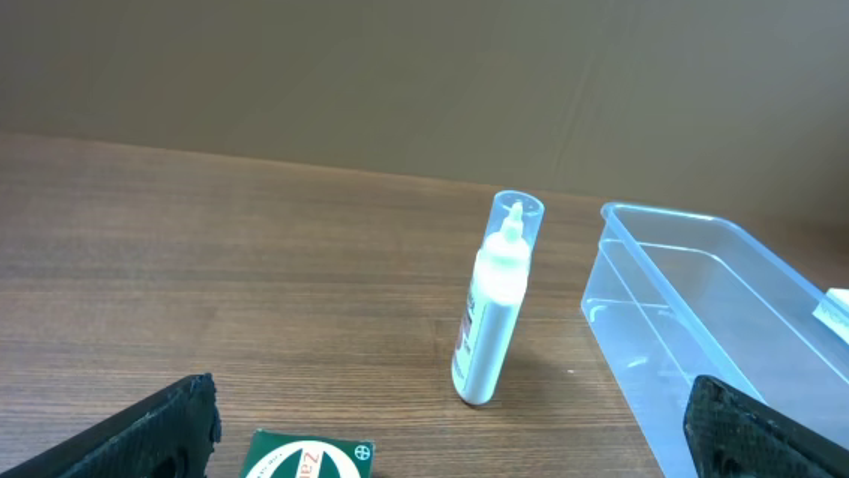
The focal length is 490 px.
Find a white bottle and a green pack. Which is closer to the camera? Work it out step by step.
White bottle: at (502, 264), depth ≈ 27.5 cm
Green pack: at (295, 465), depth ≈ 22.9 cm
Compare the depths: 22.9 < 27.5
Closer to the camera: green pack
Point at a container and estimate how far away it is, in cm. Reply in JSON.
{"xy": [720, 291], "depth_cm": 41.2}
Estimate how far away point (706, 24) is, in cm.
56.6
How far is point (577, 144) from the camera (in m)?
0.626
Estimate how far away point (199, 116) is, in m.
0.536
